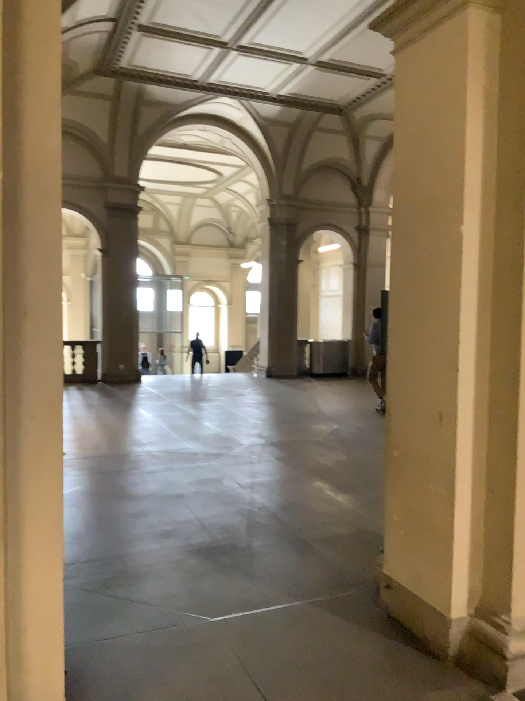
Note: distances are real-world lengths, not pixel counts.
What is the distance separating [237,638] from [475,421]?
160 centimetres

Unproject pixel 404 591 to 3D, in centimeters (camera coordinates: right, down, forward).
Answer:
(75, 129, 305)

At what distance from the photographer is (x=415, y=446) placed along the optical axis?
9.79ft

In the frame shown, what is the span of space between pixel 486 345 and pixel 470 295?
245mm

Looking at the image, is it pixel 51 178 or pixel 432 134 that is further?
pixel 432 134

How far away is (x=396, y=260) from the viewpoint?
3111 millimetres

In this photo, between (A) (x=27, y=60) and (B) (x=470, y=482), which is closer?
(A) (x=27, y=60)

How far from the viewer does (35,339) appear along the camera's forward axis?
198 centimetres

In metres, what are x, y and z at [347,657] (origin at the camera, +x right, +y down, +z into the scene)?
(0.41, 1.50, 2.80)

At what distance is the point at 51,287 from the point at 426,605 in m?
2.32

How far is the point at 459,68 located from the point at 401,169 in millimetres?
546

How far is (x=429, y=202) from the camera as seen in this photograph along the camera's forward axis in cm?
287

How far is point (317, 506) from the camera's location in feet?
16.2

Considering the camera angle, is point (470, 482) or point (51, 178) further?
point (470, 482)

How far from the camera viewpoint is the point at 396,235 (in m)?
3.11

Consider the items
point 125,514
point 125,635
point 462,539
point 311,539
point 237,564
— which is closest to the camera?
point 462,539

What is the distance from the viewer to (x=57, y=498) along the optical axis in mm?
2020

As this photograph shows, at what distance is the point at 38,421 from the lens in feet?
6.56

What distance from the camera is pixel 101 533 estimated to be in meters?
4.28

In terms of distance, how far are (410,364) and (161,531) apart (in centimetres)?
240

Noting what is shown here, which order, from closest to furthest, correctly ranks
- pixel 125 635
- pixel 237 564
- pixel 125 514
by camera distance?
pixel 125 635
pixel 237 564
pixel 125 514

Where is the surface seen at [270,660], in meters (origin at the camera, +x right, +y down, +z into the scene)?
(0.04, 1.50, 2.78)

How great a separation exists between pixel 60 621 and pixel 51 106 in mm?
1814
